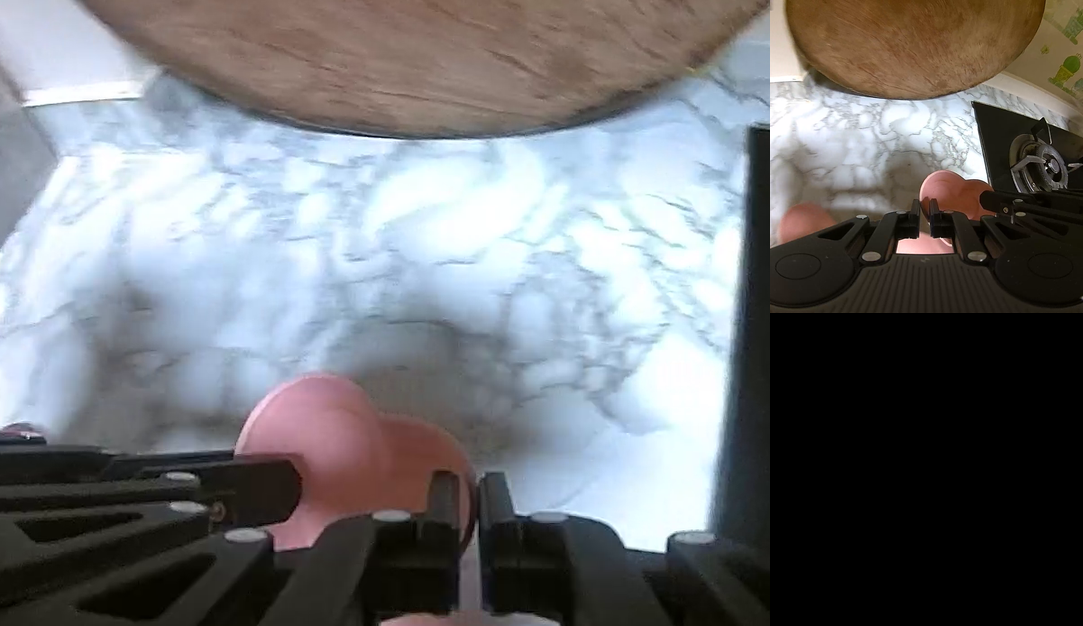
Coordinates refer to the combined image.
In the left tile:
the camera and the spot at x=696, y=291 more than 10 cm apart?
yep
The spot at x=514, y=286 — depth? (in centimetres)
30.6 cm
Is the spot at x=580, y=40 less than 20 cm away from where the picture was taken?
nope
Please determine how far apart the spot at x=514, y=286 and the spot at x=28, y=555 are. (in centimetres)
25.1 cm
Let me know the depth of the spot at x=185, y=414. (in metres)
0.320 m
